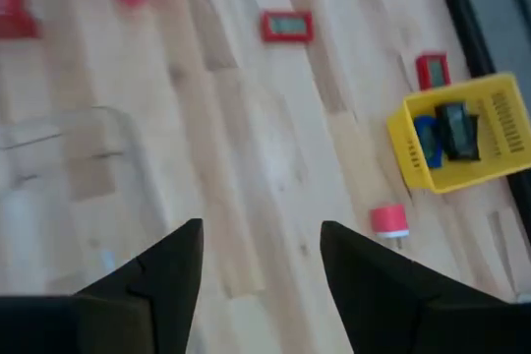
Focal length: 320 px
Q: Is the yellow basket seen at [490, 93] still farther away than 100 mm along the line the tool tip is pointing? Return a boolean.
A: True
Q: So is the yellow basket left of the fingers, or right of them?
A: right
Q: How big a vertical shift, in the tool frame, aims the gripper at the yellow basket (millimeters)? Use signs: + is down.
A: -16
